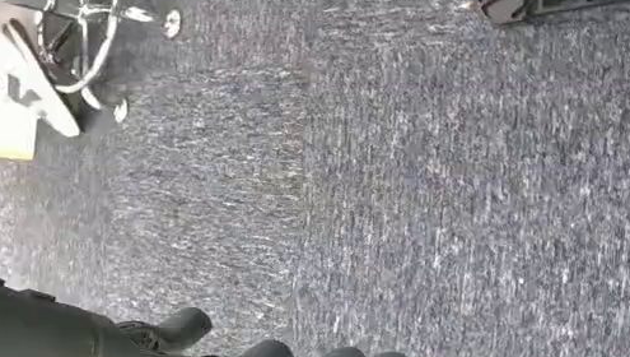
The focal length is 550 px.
**Next: depth of the surface at column 255, row 152 minus depth of the surface at column 597, row 91. I need it in millimeters.**
280

**Depth estimate for the surface at column 325, row 264, please. I need it in millimeters.**
743

**i need the depth for the surface at column 421, row 332
I need it in millimeters.**
651

**Of the surface at column 486, row 83 and the surface at column 350, row 168, is the latter farther from the camera?**
yep

**How far is the surface at column 421, row 332 away from the surface at column 597, row 91? I need it in millimeters.**
316

**From the camera, how far is the surface at column 64, row 162? I need it in millimeters.**
1189

**If I drew a straight line from the surface at column 350, row 168 to the surface at column 325, row 264, how long would it be? I need it in millimeters.**
134

